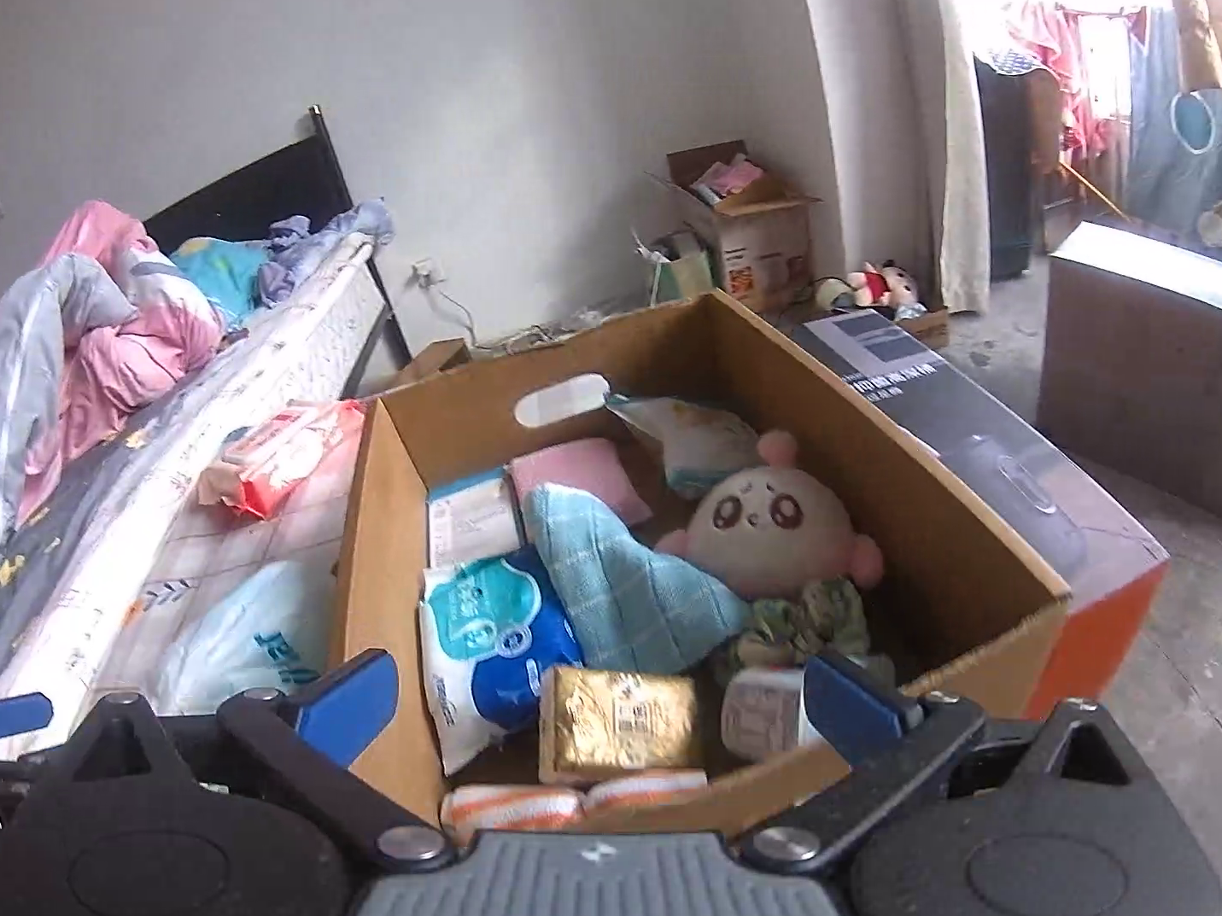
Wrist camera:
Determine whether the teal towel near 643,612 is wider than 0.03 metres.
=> yes
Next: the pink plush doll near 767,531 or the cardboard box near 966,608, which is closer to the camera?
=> the cardboard box
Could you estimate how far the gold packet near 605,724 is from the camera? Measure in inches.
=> 11.2 inches
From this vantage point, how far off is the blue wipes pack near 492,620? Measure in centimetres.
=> 36.1 centimetres
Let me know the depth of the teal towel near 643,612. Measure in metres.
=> 0.344 metres
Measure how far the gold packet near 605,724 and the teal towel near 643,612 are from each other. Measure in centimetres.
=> 7.6 centimetres
